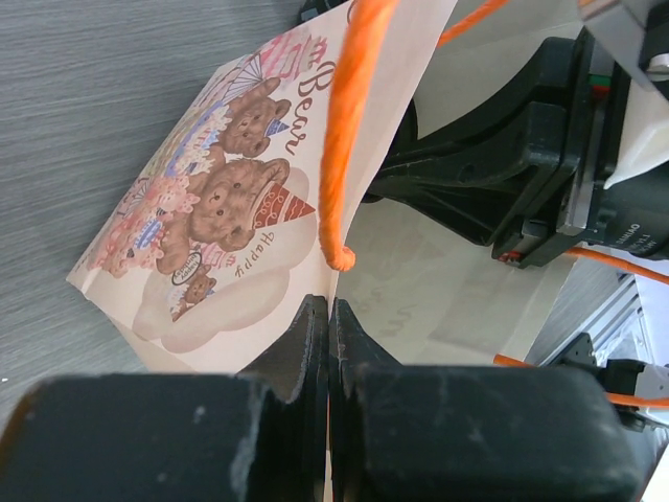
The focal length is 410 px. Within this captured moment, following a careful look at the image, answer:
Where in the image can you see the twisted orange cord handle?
[350,126]

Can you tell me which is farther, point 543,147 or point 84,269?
point 84,269

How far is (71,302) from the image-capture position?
1.015ft

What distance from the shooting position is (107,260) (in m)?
0.27

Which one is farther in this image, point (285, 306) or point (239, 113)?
point (239, 113)

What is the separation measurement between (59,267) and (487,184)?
307 millimetres

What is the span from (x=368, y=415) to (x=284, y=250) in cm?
14.4

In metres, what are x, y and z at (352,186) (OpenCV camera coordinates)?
(0.006, -0.021, 0.133)

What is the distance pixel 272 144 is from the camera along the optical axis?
0.20 m

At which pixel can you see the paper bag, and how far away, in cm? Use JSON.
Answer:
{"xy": [199, 225], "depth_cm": 21.6}

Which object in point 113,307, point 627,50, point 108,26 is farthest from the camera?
point 108,26

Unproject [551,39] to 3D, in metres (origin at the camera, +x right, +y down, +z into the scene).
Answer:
(0.078, -0.077, 0.146)

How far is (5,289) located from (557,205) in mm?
349

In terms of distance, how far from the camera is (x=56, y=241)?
0.31m

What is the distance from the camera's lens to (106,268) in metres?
0.27

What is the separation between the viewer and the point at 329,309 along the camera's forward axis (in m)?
0.13

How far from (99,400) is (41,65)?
0.37 meters

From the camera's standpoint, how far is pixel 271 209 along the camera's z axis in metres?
0.19

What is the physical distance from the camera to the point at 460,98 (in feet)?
0.87
